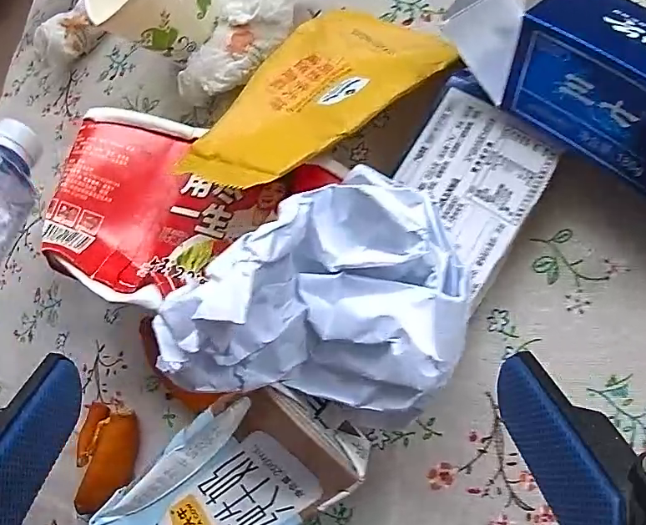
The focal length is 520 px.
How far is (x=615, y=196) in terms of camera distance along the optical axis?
178 millimetres

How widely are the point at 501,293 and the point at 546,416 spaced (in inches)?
4.01

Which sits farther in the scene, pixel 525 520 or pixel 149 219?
pixel 149 219

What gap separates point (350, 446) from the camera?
175 mm

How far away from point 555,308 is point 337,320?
3.46 inches

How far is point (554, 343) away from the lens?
17.7cm

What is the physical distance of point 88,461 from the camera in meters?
0.225

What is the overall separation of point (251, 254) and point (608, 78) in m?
0.126

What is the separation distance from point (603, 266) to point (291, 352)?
0.395 feet

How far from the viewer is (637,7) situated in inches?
6.06

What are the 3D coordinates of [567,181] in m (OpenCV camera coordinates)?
(0.097, -0.030, 0.187)

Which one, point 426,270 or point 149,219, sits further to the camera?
point 149,219

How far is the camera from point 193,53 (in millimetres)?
245

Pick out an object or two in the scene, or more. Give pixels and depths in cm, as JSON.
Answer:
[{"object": "light-blue milk carton", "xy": [209, 516], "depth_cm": 18.0}, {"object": "yellow wrapper", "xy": [326, 90], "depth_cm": 20.4}, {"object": "dark-blue box", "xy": [643, 107], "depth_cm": 13.7}, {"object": "red noodle cup", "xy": [126, 207], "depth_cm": 21.0}]

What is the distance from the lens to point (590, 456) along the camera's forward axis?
0.077 m

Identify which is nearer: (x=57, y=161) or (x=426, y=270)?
(x=426, y=270)

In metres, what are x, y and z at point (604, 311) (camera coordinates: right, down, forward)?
(0.106, 0.020, 0.173)

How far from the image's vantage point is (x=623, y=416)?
16.1cm
